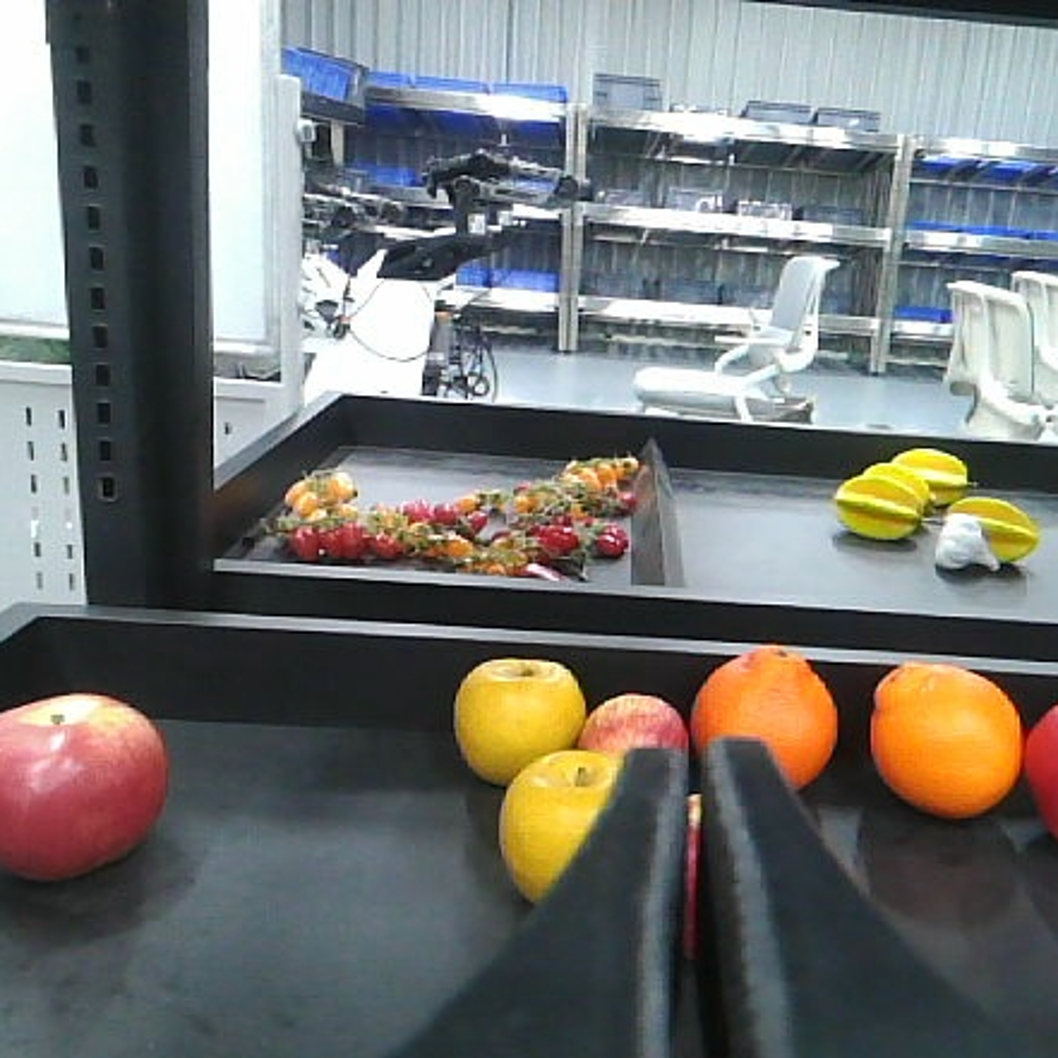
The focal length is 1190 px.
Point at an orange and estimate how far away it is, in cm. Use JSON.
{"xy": [944, 720], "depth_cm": 70.4}
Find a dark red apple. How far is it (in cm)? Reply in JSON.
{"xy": [63, 773], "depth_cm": 56.3}
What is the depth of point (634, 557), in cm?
117.7
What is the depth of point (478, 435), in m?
1.507
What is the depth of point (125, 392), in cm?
73.7
